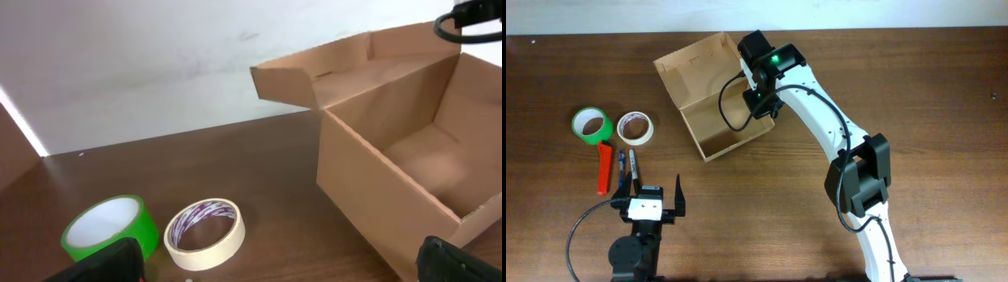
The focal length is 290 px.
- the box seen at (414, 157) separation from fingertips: 28.3 cm
